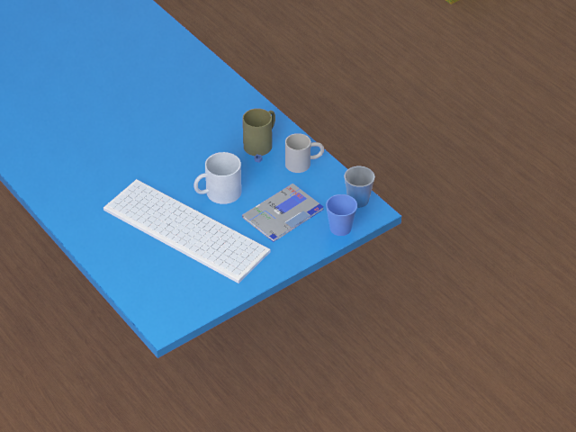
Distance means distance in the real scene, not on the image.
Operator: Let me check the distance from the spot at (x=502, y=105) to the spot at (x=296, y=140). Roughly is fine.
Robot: 6 feet.
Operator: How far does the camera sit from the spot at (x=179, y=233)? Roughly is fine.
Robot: 11 feet.
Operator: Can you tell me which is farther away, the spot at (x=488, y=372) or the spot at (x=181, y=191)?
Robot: The spot at (x=488, y=372).
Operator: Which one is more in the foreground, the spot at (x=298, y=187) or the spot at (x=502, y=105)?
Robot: The spot at (x=298, y=187).
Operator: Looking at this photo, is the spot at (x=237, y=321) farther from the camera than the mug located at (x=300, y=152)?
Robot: Yes.
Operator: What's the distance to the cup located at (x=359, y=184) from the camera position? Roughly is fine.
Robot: 12 feet.
